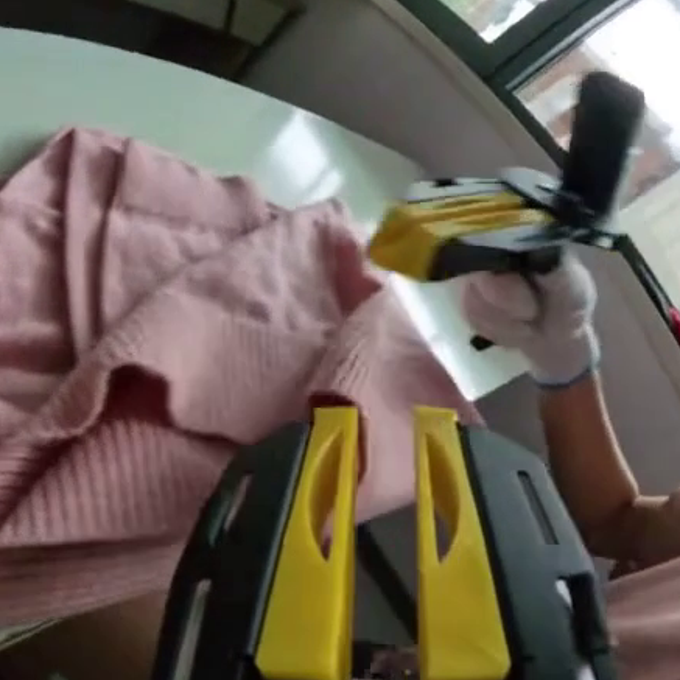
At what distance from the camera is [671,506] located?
0.882ft

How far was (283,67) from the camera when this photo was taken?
1.006 m

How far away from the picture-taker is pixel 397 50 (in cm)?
81.9

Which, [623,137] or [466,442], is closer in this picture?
[466,442]

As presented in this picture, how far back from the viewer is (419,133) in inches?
32.14

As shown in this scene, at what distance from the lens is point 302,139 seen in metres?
0.468

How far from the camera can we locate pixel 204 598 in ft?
0.223

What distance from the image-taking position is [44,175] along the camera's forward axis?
0.219 meters

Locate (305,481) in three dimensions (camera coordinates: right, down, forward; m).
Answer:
(-0.008, 0.031, 0.092)

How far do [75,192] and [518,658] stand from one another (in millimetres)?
276

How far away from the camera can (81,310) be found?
18.2 cm

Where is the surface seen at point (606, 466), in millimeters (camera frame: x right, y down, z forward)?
(223, 101, 311)

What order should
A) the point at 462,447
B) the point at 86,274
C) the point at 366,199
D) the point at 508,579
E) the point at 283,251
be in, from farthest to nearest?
the point at 366,199 → the point at 283,251 → the point at 86,274 → the point at 462,447 → the point at 508,579

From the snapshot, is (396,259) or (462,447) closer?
(462,447)

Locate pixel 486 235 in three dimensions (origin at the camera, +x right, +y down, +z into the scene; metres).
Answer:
(0.066, -0.049, 0.192)

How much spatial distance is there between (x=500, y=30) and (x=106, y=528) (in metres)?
1.308

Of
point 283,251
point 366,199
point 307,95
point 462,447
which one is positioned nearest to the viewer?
point 462,447

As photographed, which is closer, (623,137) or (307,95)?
(623,137)

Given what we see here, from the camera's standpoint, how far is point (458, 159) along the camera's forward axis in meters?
0.777

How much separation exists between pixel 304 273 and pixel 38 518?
205 millimetres

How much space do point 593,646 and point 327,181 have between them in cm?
44.8

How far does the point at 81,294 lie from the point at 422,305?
0.311 meters

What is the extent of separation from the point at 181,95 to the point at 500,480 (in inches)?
16.48
